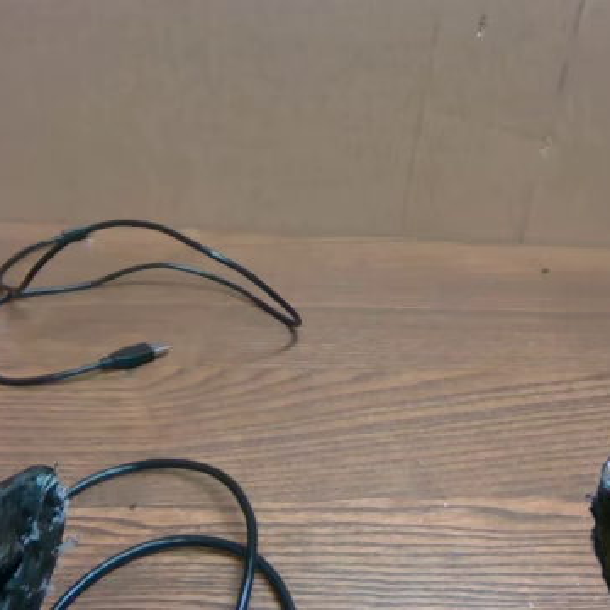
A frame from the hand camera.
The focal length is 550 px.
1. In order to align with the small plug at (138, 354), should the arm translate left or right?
Left.
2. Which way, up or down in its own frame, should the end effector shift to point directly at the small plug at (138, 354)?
Down.
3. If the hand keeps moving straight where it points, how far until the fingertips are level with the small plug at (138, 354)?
10.4 in forward.
